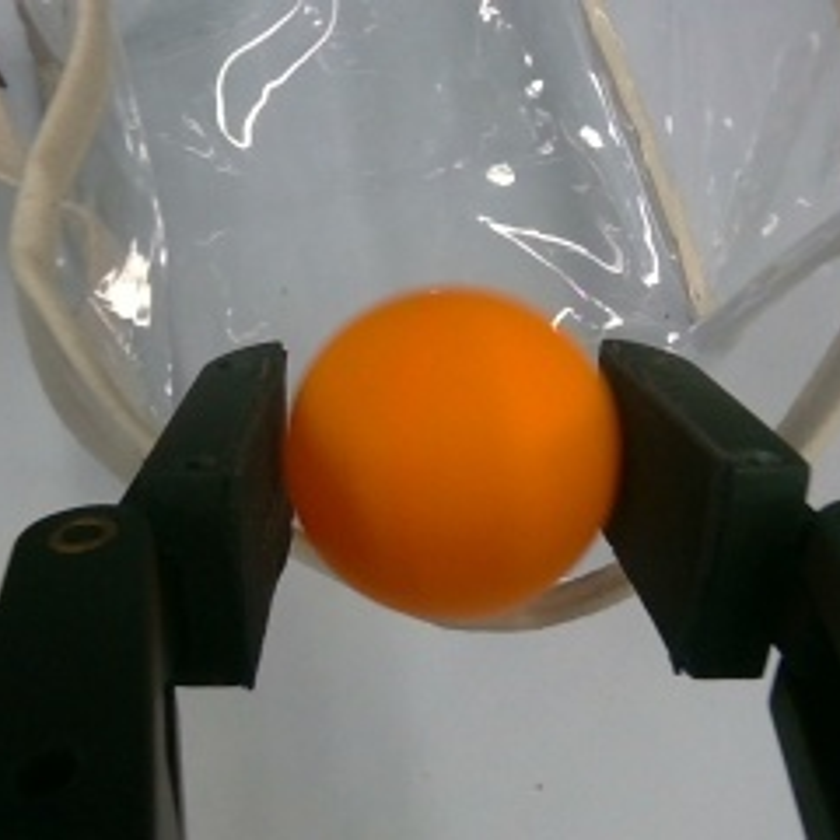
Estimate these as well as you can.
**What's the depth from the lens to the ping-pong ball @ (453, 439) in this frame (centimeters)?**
8.5

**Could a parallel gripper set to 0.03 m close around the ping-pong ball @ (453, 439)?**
nope

